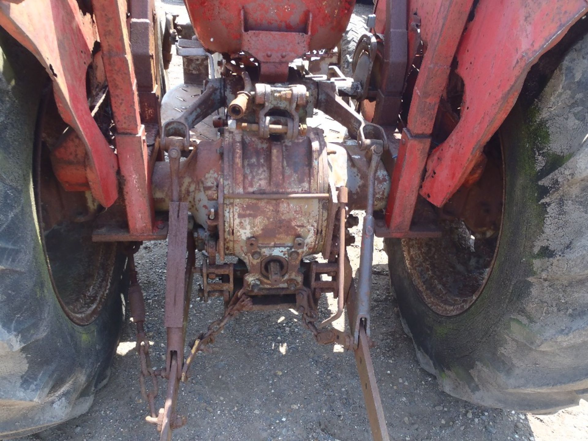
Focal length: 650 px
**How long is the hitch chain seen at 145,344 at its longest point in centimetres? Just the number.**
45

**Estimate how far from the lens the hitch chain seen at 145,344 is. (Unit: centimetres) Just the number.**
161

